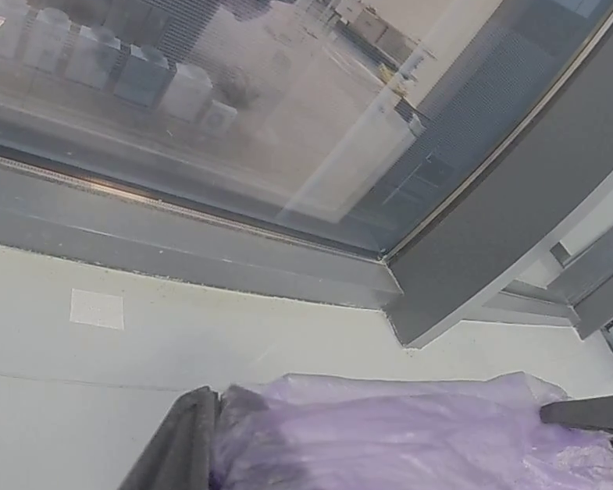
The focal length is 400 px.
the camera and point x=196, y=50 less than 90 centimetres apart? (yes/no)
Yes.
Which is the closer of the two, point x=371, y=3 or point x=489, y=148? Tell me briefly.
Point x=371, y=3, I think.
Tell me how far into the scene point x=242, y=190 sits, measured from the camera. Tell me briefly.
I'd say 54.4 centimetres.
